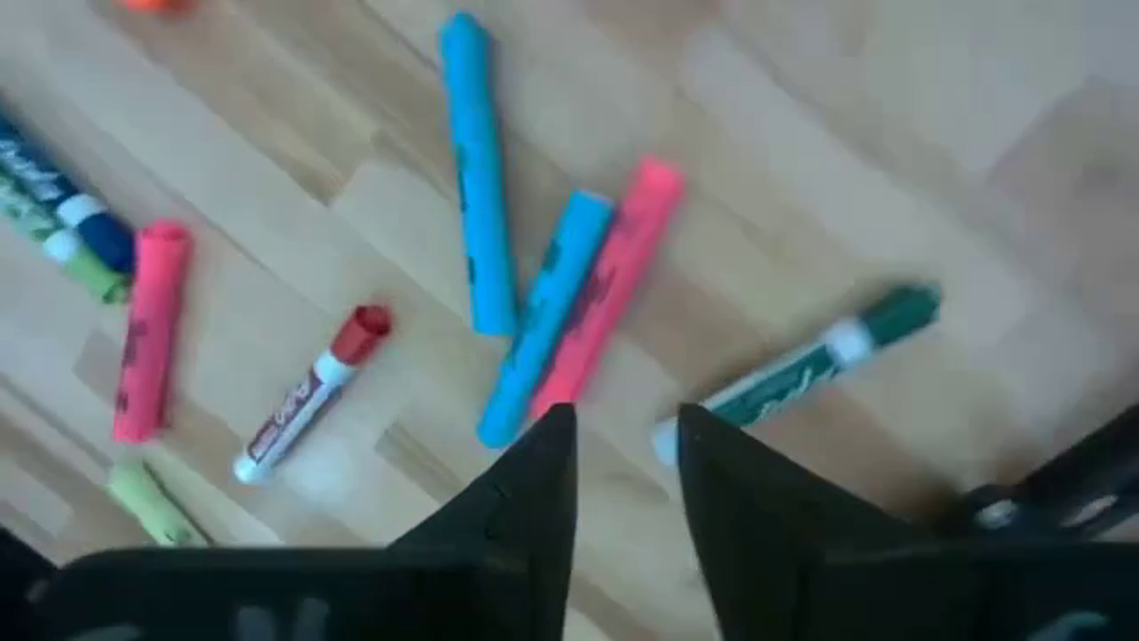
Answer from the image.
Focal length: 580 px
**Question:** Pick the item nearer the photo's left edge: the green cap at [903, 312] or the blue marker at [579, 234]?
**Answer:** the blue marker

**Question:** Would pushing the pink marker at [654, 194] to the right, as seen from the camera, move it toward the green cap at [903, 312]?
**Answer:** yes

